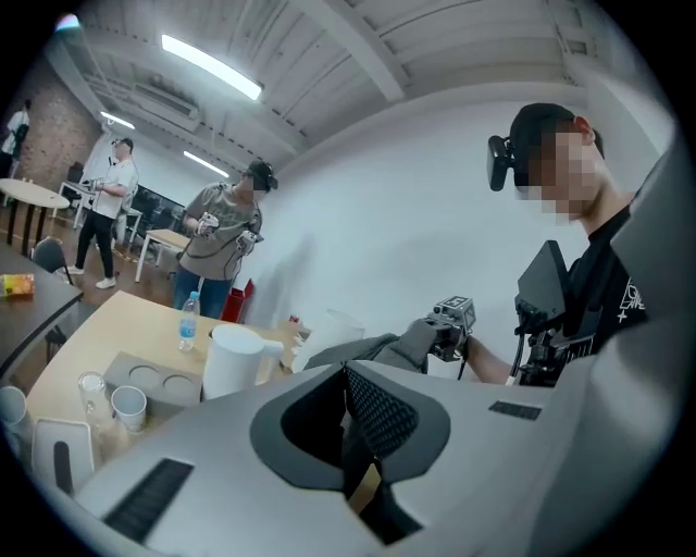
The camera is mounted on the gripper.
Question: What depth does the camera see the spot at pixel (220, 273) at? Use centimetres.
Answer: 104.5 centimetres

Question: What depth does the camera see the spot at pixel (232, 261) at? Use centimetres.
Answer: 106.7 centimetres

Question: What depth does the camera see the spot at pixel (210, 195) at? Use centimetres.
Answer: 92.7 centimetres

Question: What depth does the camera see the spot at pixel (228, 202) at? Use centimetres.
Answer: 96.5 centimetres

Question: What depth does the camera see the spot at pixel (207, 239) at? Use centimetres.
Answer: 89.2 centimetres

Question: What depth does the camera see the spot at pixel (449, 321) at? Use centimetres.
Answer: 33.0 centimetres

